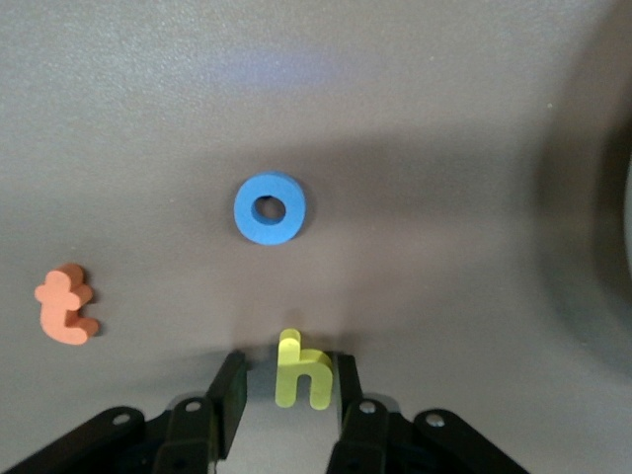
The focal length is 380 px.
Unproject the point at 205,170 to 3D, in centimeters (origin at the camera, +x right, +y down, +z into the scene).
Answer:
(-4.0, -2.4, 13.5)

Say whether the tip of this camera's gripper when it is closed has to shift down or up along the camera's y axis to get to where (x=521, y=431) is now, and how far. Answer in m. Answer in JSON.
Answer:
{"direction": "down", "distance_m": 0.028}

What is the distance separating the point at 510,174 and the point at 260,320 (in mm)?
109

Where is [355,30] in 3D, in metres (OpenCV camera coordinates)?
(0.012, -0.067, 0.122)

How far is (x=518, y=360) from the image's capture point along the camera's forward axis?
0.524 ft

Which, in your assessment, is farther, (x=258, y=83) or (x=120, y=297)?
(x=120, y=297)

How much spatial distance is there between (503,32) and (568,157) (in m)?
0.049

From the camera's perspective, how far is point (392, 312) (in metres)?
0.153

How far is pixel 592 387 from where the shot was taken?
16.4cm

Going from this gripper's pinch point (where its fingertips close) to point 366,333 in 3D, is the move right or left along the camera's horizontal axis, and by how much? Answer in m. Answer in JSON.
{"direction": "right", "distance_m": 0.030}

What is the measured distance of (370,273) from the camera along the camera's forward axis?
0.147 m

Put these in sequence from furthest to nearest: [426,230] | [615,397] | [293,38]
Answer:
[615,397] > [426,230] > [293,38]

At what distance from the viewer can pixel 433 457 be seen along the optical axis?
101 mm

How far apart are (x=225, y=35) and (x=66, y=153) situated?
0.069m

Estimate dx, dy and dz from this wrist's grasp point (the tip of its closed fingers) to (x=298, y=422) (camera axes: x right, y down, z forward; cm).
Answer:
(0.2, 2.2, 0.5)

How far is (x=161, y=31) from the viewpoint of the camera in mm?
121

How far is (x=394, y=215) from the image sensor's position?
141mm

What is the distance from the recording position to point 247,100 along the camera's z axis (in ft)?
0.419

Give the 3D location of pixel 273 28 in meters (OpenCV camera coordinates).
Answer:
(-0.015, -0.067, 0.121)

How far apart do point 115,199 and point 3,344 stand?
0.082 m

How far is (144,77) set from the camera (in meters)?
0.125

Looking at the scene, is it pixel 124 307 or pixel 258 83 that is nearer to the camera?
pixel 258 83

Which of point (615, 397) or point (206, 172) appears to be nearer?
point (206, 172)

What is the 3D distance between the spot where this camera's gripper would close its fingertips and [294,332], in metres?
0.025

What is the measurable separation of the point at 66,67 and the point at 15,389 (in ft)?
0.444

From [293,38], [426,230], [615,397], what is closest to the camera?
[293,38]

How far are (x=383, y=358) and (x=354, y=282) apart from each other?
3.7 cm
